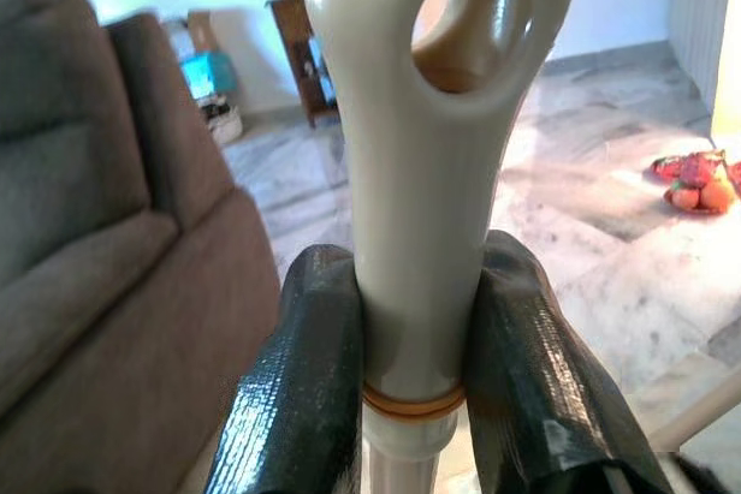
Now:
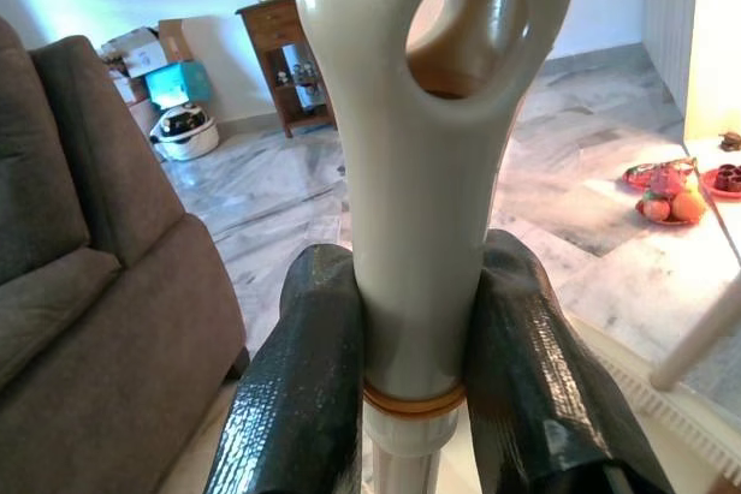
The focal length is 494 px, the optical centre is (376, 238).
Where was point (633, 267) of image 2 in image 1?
[662, 252]
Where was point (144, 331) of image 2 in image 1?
[200, 293]
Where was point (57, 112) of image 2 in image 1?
[127, 81]
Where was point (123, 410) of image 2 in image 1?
[180, 366]
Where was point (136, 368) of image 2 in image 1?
[192, 327]
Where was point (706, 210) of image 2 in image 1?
[735, 200]
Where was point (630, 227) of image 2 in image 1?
[659, 215]
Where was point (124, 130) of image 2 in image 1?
[184, 102]
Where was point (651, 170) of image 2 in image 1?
[679, 160]
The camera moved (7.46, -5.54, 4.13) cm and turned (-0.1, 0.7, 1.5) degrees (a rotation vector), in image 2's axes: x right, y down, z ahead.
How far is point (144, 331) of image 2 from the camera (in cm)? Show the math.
Match in image 1: (200, 293)
Lens distortion: small
With the camera's turn undone = (200, 293) rotated by (0.1, -0.7, -1.5) degrees = (195, 297)
Shift in x = 195 - 144 = 51 px
Pixels from centre = 195 - 376 = -181 px
Depth = (focal length * move right - pixels from centre * move ahead) / shift = (494 * 7.46 - (-181) * 4.13) / 51 = (3685.24 - (-747.53)) / 51 = 4432.77 / 51 = 86.9 cm
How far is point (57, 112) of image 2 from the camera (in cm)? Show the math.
Match in image 1: (127, 81)
Lens distortion: small
With the camera's turn undone = (127, 81) rotated by (0.1, -0.7, -1.5) degrees = (115, 86)
Shift in x = 115 - 57 = 58 px
Pixels from centre = 115 - 376 = -261 px
Depth = (focal length * move right - pixels from centre * move ahead) / shift = (494 * 7.46 - (-261) * 4.13) / 58 = (3685.24 - (-1077.93)) / 58 = 4763.17 / 58 = 82.1 cm
